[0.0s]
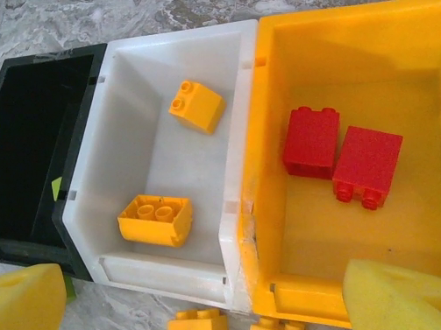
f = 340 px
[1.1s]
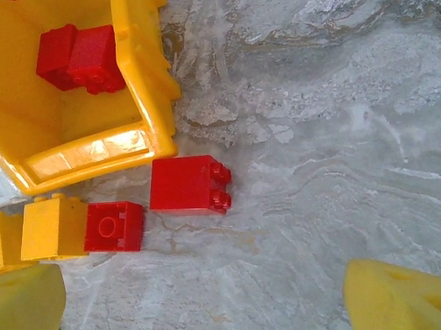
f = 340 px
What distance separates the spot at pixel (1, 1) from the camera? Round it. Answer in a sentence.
In this image, the depth of the spot at pixel (1, 1) is roughly 24 centimetres.

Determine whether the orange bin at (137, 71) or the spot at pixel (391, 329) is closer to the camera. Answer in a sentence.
Depth-wise, of the orange bin at (137, 71) and the spot at pixel (391, 329), the nearer is the spot at pixel (391, 329).

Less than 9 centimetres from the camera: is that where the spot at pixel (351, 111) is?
Nope.

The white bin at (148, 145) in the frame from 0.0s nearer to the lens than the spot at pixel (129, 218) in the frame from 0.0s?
Nope.

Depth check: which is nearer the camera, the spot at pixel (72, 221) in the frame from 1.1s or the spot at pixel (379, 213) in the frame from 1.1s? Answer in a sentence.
Of the spot at pixel (72, 221) in the frame from 1.1s and the spot at pixel (379, 213) in the frame from 1.1s, the camera is closer to the spot at pixel (379, 213) in the frame from 1.1s.

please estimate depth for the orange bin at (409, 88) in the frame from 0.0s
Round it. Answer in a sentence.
The distance between the camera and the orange bin at (409, 88) in the frame from 0.0s comes out to 25 centimetres.

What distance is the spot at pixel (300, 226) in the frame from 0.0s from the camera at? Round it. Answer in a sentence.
Relative to the camera, the spot at pixel (300, 226) in the frame from 0.0s sits at a depth of 24 centimetres.

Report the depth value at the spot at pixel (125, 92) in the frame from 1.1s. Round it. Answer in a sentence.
The scene depth at the spot at pixel (125, 92) in the frame from 1.1s is 27 centimetres.

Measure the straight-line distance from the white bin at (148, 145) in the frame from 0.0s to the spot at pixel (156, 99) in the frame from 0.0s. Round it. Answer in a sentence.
As the crow flies, the white bin at (148, 145) in the frame from 0.0s to the spot at pixel (156, 99) in the frame from 0.0s is 4 centimetres.

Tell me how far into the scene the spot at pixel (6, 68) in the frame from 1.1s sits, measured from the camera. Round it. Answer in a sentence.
The spot at pixel (6, 68) in the frame from 1.1s appears at a camera distance of 23 centimetres.

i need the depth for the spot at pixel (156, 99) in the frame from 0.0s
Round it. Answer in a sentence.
Along the camera's viewing axis, the spot at pixel (156, 99) in the frame from 0.0s is 31 centimetres out.

